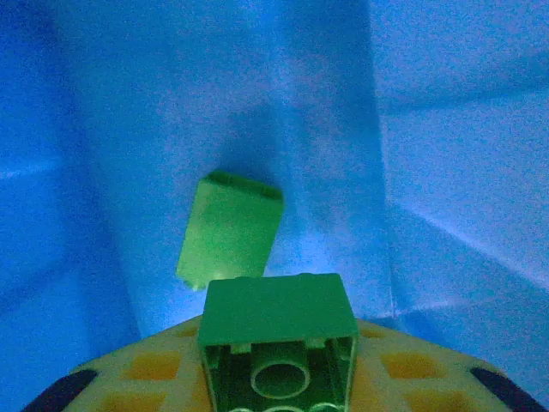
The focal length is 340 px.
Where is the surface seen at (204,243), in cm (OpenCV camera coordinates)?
(-2.5, 1.2, 12.0)

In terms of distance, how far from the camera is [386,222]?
152 mm

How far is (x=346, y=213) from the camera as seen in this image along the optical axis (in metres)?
0.151

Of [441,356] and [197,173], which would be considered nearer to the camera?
[441,356]

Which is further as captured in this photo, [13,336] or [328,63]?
[328,63]

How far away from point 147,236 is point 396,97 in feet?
0.396

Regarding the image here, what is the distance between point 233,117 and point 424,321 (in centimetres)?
11.1

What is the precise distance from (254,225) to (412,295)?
0.072m

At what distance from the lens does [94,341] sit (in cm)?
13.1

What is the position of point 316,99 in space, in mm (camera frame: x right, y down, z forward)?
(17, -46, 140)

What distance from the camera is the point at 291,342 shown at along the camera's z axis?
7.3cm

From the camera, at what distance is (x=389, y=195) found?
0.145m

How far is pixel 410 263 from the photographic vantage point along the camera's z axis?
0.134 m

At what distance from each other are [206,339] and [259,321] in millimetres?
11

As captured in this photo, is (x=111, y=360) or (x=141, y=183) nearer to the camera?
(x=111, y=360)

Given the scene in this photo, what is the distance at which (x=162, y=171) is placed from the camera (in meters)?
0.146

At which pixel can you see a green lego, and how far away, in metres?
[279, 339], 0.066 metres

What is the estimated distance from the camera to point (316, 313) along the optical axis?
2.75 inches
